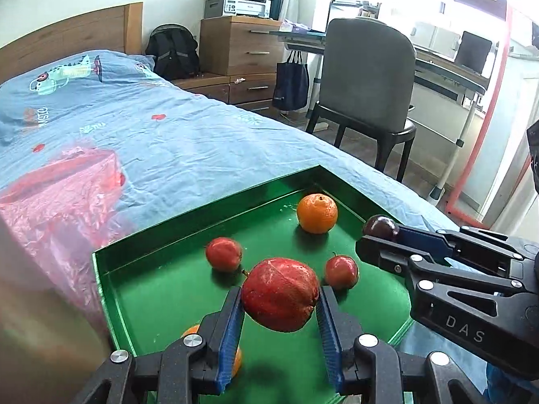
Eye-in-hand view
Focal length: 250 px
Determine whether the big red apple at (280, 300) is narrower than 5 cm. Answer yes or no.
Yes
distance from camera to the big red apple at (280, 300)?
10.0 cm
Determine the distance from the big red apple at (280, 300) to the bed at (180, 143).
41.2 cm
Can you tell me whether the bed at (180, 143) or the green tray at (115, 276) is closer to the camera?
The green tray
